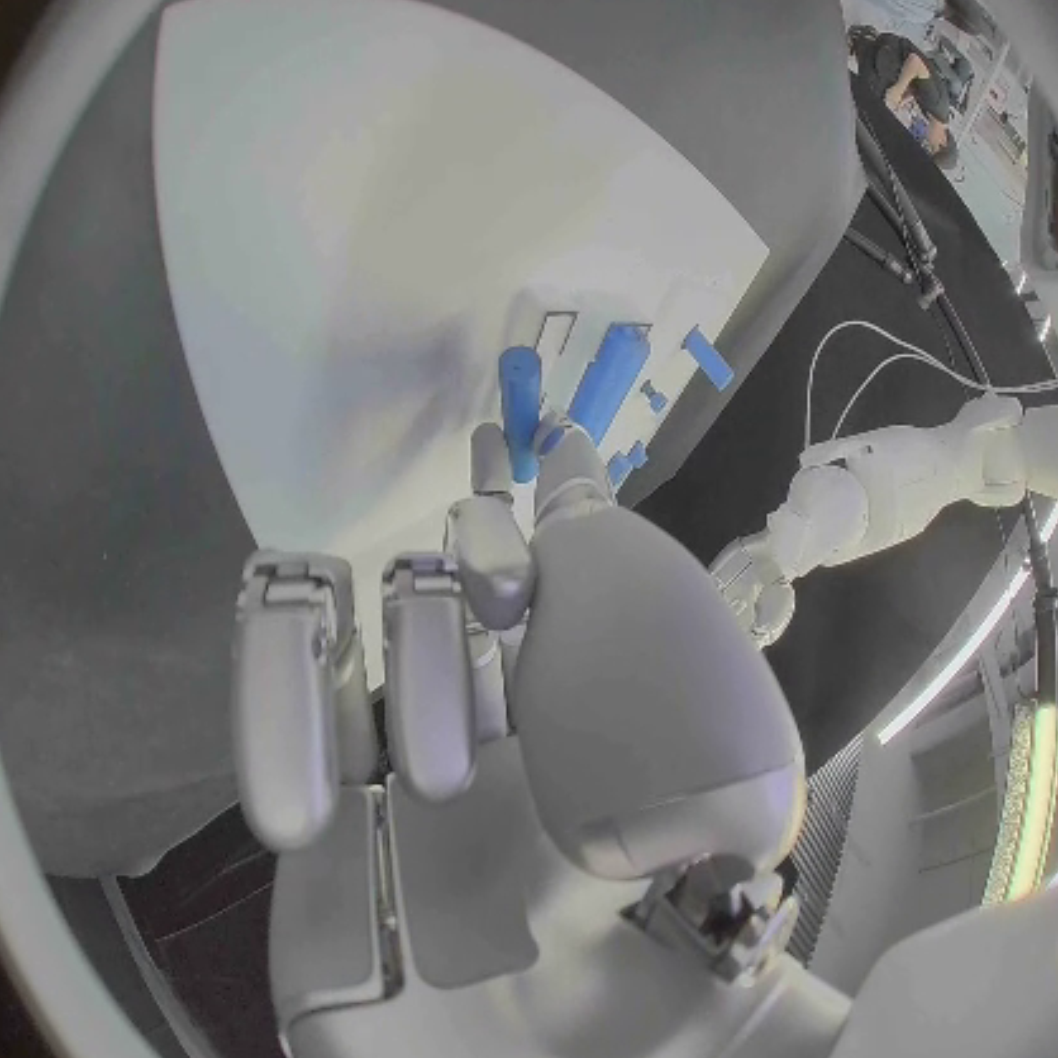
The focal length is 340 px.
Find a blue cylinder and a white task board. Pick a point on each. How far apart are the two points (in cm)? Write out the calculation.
Blue cylinder: at (623, 353), depth ≈ 14.4 cm
White task board: at (365, 198), depth ≈ 5.8 cm
Difference in the image plane ≈ 7.4 cm
Depth difference = 14.4 − 5.8 = 8.6 cm
Distance = √(difference in the image plane² + depth difference²) = √(7.4² + 8.6²) = 11.3 cm
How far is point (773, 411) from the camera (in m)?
0.64
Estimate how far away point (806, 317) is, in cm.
51.6
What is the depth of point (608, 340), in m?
0.14
